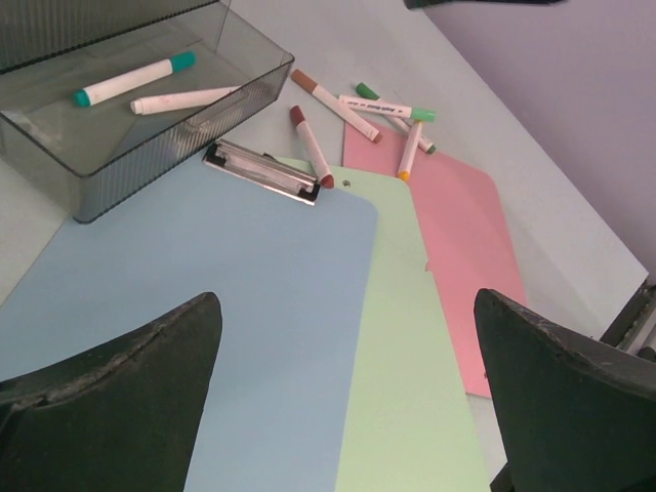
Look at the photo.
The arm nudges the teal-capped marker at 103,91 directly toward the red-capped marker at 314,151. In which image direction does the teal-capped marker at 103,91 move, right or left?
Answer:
Right.
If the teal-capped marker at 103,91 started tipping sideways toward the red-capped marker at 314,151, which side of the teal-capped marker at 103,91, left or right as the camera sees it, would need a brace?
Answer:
Right.
